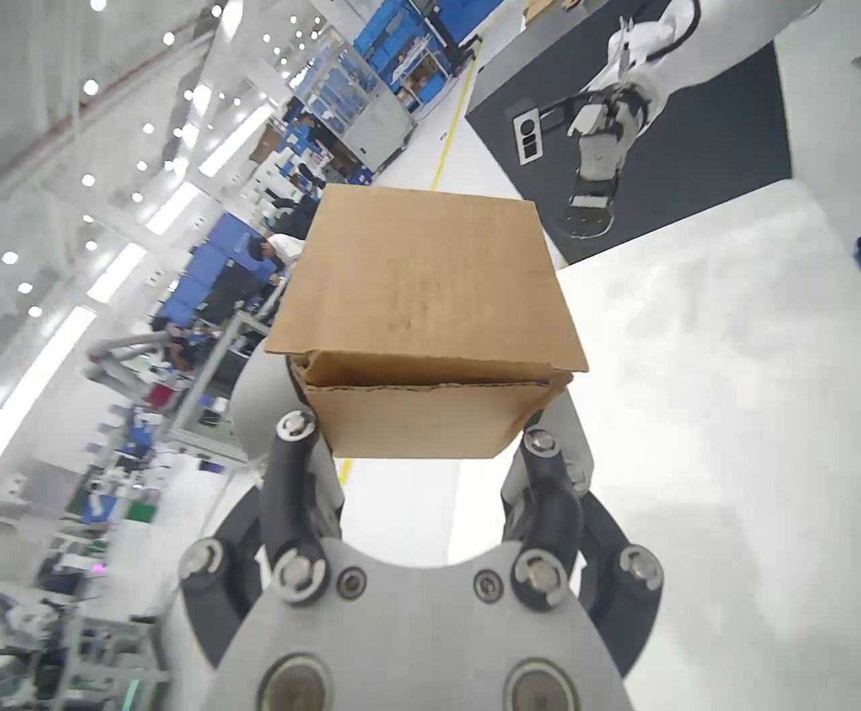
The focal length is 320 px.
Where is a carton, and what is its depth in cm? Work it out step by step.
Location: (416, 322)
Edges: (276, 319), (575, 327)
Size in pixels = √((575 − 276)² + (327 − 319)²) = 299 px
True size ≈ 8.0 cm
Distance = focal length × true size / size in pixels = 320 × 8.0 / 299 = 8.6 cm
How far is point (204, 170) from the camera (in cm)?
631.5
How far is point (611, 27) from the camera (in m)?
0.710
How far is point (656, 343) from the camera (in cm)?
47.9
